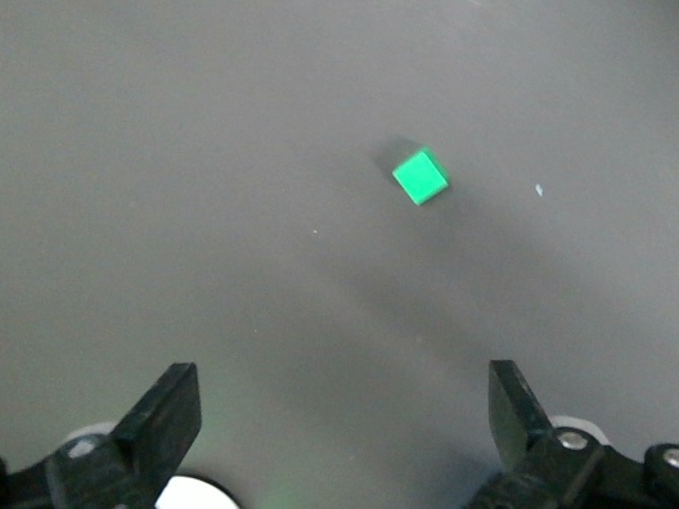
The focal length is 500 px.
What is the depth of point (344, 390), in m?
0.562
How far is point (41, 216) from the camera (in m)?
0.565
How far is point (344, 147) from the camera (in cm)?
48.9
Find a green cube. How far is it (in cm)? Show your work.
Pixel: (422, 178)
Opposite edges: (408, 158), (435, 194)
Size in the image = √((435 − 408)² + (194 − 158)²) = 45 px
Physical size ≈ 4.2 cm
Distance = focal length × physical size / size in the image = 500 × 4.2 / 45 = 46.7 cm
